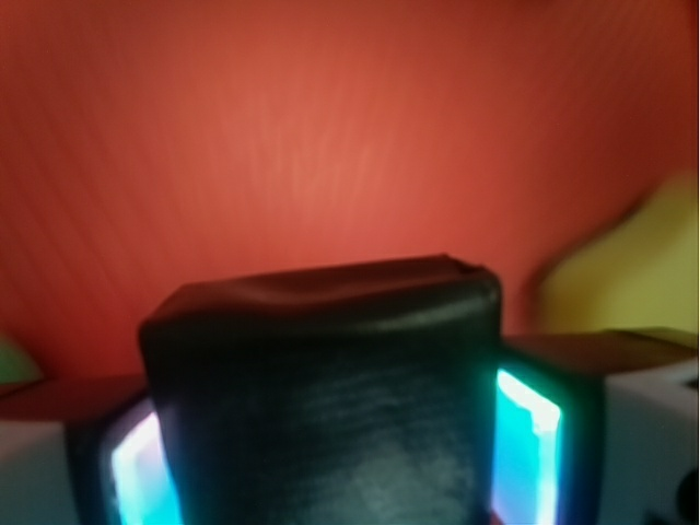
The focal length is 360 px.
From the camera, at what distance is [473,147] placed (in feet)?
0.383

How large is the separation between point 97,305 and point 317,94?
8.9 centimetres

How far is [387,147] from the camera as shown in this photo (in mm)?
112

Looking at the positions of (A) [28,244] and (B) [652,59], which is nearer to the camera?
(A) [28,244]

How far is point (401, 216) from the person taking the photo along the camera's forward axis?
0.114 m

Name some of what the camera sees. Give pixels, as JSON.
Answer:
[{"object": "black box", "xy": [324, 384]}]

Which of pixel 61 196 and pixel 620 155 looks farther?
pixel 620 155

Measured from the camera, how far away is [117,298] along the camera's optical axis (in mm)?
100

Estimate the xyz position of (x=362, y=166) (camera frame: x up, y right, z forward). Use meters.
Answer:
(0.031, 0.009, 0.111)

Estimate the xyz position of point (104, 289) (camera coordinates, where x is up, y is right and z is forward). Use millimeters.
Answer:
(-6, -65, 99)

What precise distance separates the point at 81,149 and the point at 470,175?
4.65 inches

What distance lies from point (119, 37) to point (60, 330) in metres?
0.086

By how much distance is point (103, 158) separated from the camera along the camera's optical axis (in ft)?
0.323

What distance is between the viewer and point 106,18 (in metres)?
0.096

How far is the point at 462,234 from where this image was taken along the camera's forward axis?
0.386 ft

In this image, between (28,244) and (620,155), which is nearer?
(28,244)

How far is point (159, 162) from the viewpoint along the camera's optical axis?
101 mm

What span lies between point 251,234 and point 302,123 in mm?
37
